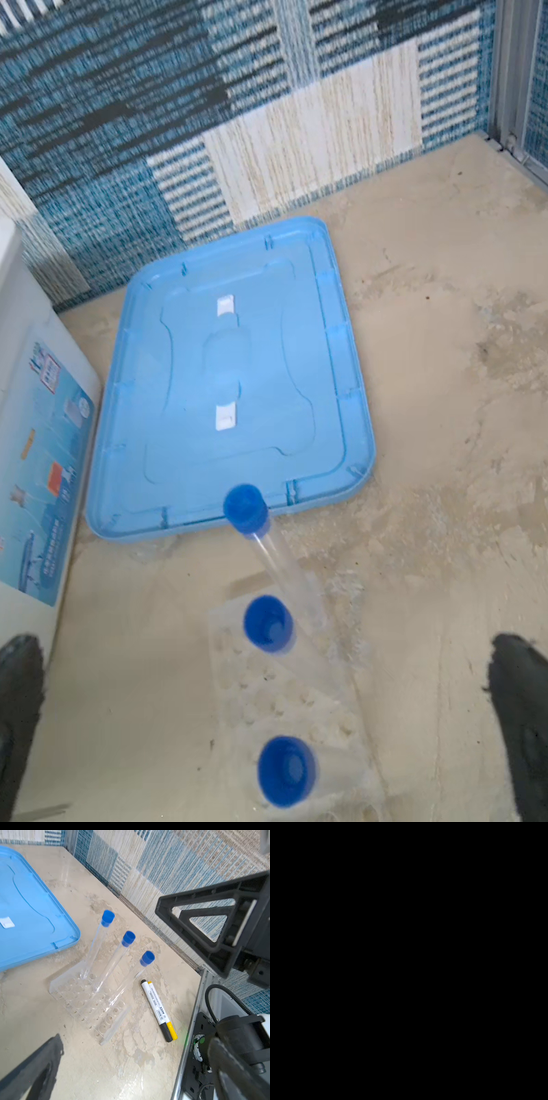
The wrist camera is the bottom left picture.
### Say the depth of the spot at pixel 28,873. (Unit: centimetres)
About 39.8 cm

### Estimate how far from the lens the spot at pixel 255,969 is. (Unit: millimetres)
About 110 mm

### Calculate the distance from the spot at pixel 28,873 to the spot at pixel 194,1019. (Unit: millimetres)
About 582 mm

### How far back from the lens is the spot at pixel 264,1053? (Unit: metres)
About 0.249 m

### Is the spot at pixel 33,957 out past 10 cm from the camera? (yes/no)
Yes

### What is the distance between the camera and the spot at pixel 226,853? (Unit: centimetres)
About 40.6 cm

